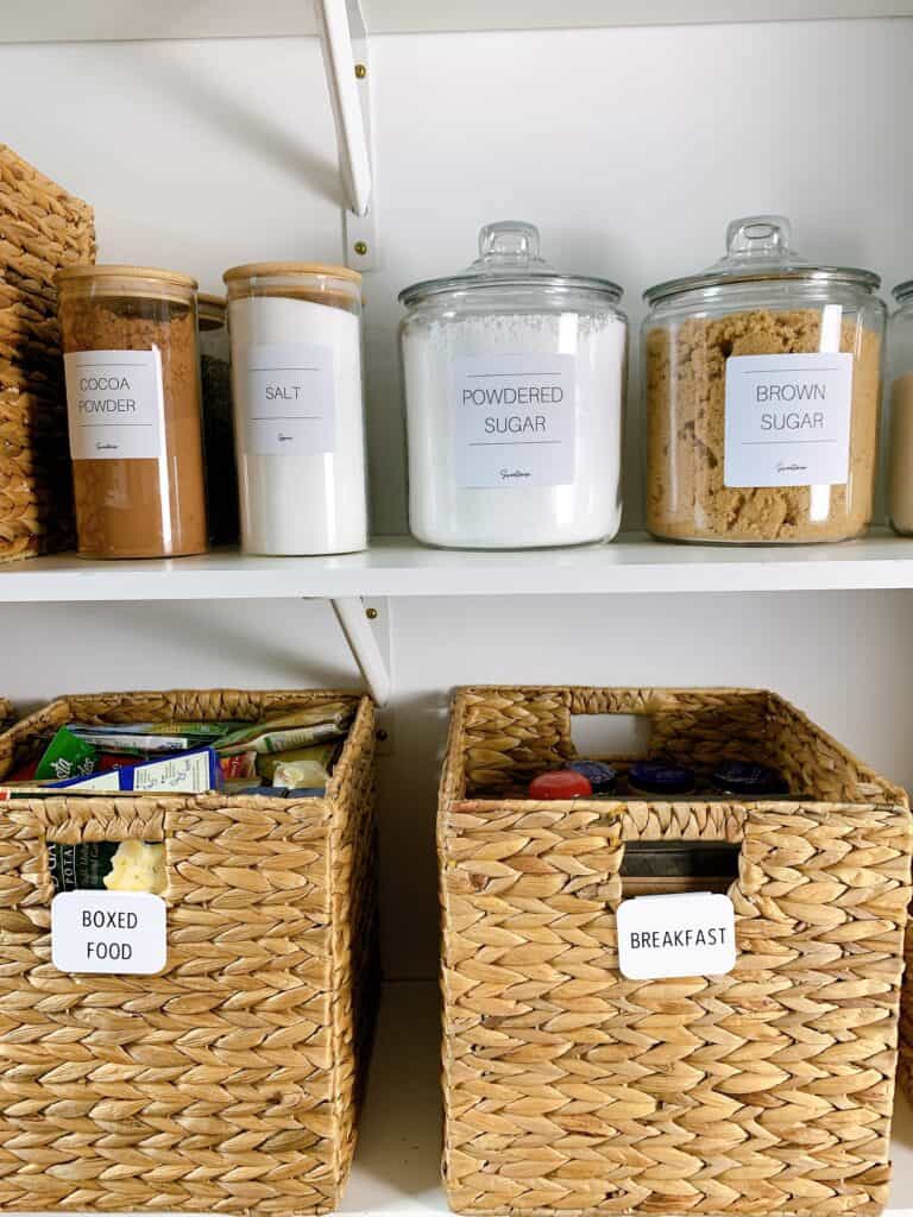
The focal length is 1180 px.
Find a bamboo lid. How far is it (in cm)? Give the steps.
Location: (128, 282)
Edges: (54, 276), (196, 288)
Apparent span = √((196 − 54)² + (288 − 276)²) = 143 px
True span ≈ 9.0 cm
Depth = focal length × true span / apparent span = 1180 × 9.0 / 143 = 74.3 cm
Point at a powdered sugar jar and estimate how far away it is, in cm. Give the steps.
Location: (514, 401)
Edges: (511, 220), (514, 547)
Apparent span = √((514 − 511)² + (547 − 220)²) = 327 px
True span ≈ 20.8 cm
Depth = focal length × true span / apparent span = 1180 × 20.8 / 327 = 75.1 cm
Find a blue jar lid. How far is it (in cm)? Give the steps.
Location: (749, 779)
Edges: (713, 774), (788, 783)
Apparent span = √((788 − 713)² + (783 − 774)²) = 76 px
True span ≈ 5.6 cm
Depth = focal length × true span / apparent span = 1180 × 5.6 / 76 = 86.9 cm
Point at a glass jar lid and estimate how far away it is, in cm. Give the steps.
Location: (761, 262)
Edges: (644, 294), (877, 276)
Apparent span = √((877 − 644)² + (294 − 276)²) = 234 px
True span ≈ 16.1 cm
Depth = focal length × true span / apparent span = 1180 × 16.1 / 234 = 81.2 cm
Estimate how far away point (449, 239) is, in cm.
91.9
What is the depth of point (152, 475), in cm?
75.6
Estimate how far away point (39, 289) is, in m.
0.815
